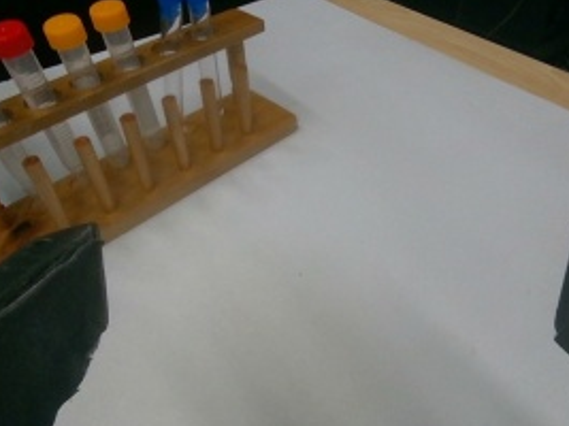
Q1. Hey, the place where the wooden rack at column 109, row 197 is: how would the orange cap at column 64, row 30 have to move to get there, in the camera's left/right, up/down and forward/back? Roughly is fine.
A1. Right: 0 inches / down: 4 inches / forward: 2 inches.

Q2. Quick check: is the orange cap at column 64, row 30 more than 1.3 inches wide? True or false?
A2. False.

